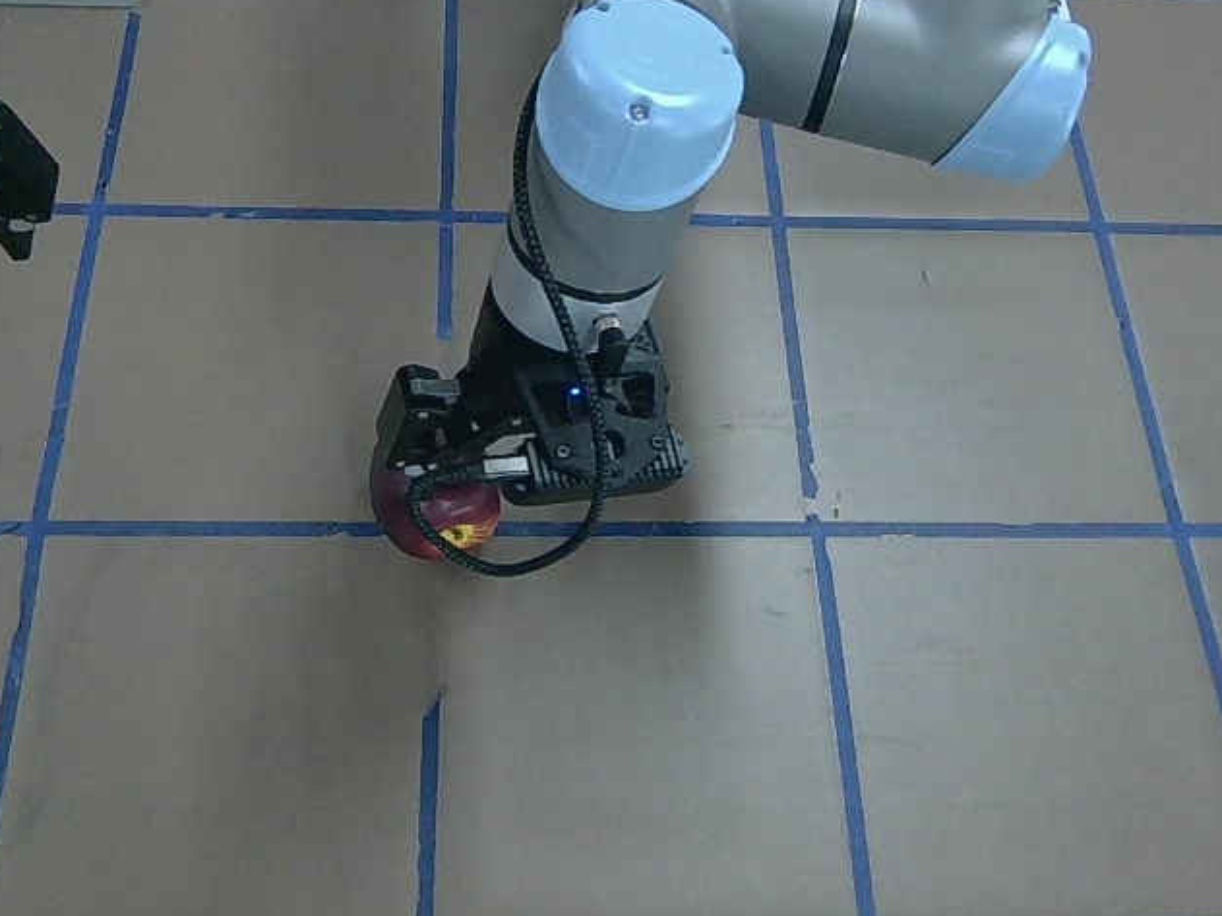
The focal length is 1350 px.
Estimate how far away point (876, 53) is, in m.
0.58
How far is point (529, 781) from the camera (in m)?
0.78
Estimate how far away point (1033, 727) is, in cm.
80.7
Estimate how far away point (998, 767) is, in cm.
79.7
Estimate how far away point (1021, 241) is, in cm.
98.4
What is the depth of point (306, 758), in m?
0.78
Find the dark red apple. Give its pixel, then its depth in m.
(459, 516), 0.795 m
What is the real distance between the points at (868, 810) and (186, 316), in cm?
53.6
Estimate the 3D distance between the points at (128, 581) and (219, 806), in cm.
15.0
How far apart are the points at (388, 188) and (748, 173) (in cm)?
26.6
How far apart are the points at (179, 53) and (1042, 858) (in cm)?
80.8
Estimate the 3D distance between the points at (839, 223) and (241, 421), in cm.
44.8
